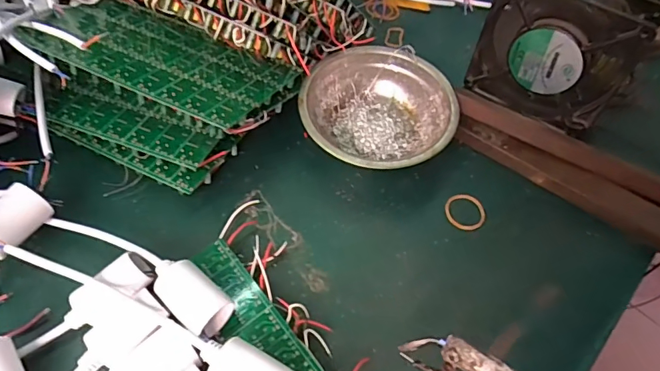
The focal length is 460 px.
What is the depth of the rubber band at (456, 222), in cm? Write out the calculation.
Edges: (444, 212), (486, 212)
True size ≈ 3.3 cm
Size in pixels = 486 - 444 = 42 px
Depth = focal length * true size / size in pixels = 460 * 3.3 / 42 = 36.1 cm
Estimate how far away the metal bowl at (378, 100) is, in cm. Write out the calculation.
Edges: (297, 107), (459, 107)
True size ≈ 13.8 cm
Size in pixels = 459 - 297 = 162 px
Depth = focal length * true size / size in pixels = 460 * 13.8 / 162 = 39.2 cm
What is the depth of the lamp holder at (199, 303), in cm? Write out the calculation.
Edges: (157, 266), (223, 326)
True size ≈ 5.6 cm
Size in pixels = sqrt((223 - 157)^2 + (326 - 266)^2) = 89 px
Depth = focal length * true size / size in pixels = 460 * 5.6 / 89 = 28.9 cm
